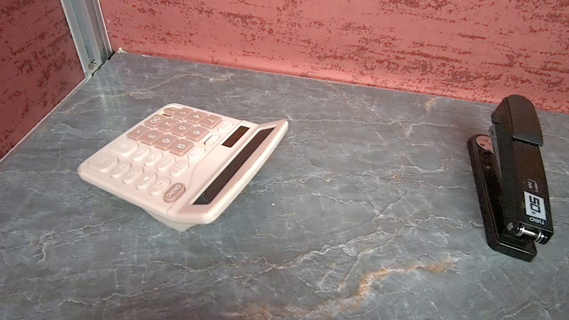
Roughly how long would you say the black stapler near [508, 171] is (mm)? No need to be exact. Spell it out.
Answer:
One hundred forty-three millimetres
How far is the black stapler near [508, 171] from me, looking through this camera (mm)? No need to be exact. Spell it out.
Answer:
Two hundred fifty-one millimetres
